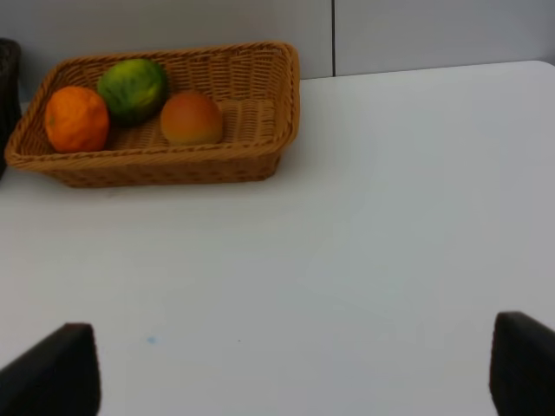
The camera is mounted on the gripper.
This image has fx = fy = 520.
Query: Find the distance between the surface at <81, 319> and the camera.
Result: Depth: 454 mm.
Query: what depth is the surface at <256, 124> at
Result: 617 mm or so.
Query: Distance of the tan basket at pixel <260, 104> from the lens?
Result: I'd estimate 646 mm.
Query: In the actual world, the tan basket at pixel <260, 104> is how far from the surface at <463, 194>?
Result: I'd say 267 mm.
